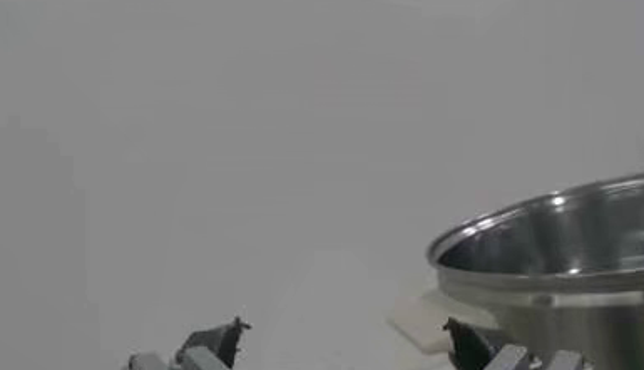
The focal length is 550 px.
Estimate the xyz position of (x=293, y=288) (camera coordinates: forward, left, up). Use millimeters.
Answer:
(712, 37, -135)

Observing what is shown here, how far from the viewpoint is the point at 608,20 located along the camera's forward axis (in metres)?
0.73

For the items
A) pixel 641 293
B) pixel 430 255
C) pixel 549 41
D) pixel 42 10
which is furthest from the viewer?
pixel 549 41

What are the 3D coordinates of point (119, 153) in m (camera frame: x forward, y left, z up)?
(0.675, 0.249, 0.039)

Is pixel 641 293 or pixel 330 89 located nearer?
pixel 641 293

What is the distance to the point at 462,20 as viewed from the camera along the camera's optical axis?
70.9 cm

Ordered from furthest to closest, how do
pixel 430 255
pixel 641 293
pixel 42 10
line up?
pixel 42 10, pixel 430 255, pixel 641 293

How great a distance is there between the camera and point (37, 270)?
0.68 m

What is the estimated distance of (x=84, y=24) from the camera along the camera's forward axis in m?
0.66

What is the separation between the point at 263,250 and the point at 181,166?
147 millimetres

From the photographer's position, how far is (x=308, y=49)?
0.69 m

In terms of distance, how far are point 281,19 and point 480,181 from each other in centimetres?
32.9

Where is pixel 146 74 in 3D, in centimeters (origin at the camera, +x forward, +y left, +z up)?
(67.1, 21.3, 13.3)

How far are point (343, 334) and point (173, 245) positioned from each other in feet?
0.82

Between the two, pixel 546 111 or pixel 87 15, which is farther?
pixel 546 111

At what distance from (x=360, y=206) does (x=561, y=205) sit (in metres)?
0.28

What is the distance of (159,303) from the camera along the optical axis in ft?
2.28

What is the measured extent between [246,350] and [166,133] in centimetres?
29.7

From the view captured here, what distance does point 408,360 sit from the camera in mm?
735

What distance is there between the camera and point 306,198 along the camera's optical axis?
70.5 cm

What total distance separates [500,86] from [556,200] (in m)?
0.28

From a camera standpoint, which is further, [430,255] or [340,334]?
[340,334]

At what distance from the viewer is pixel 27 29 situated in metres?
0.65
